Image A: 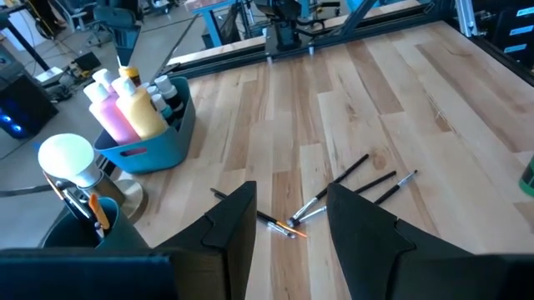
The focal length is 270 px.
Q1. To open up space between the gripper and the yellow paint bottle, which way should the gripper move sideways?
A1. right

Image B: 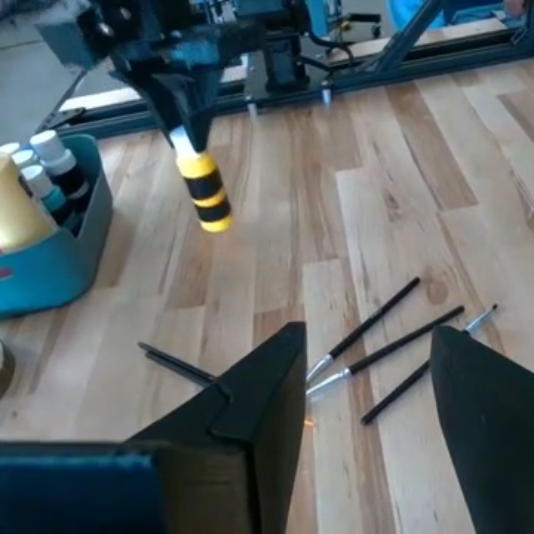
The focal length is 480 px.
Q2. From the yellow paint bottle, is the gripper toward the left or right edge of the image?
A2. right

